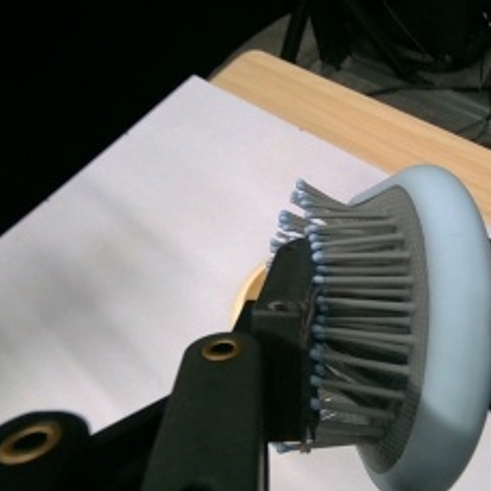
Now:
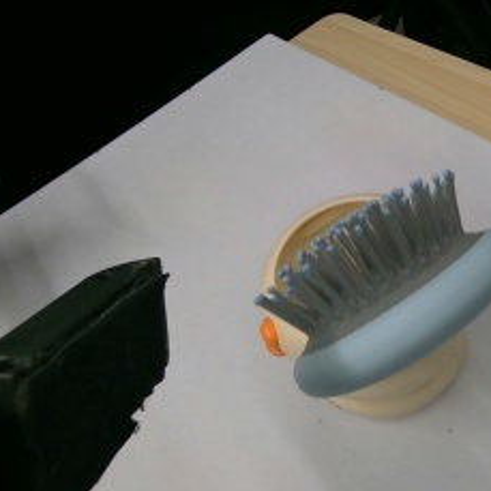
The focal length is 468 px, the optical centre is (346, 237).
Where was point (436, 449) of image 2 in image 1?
hidden
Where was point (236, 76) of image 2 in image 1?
[169, 119]
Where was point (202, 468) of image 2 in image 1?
hidden
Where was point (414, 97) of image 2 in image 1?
[329, 133]
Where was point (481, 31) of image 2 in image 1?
[384, 28]
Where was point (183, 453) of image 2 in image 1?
hidden
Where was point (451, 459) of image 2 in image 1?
hidden
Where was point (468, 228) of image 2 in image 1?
hidden
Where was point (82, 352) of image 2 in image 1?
on the gripper
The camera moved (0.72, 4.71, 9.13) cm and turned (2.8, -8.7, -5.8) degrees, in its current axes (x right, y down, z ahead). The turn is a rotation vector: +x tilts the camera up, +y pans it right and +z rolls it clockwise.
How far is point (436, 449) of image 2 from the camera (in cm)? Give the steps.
In image 1: hidden, so can't triangulate
Depth ≈ 26.1 cm
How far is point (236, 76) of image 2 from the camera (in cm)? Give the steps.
In image 1: (169, 119)
Lens distortion: small
Without the rotation = (169, 119) rotated by (-2.8, 8.7, 5.8) degrees = (259, 135)
Disparity in y = 135 - 76 = 59 px
Pixels from centre = 135 - 237 = -102 px
Depth = (focal length * move down - pixels from centre * move ahead) / disparity = (468 * 4.71 - (-102) * 9.13) / 59 = (2204.28 - (-931.26)) / 59 = 3135.54 / 59 = 53.1 cm
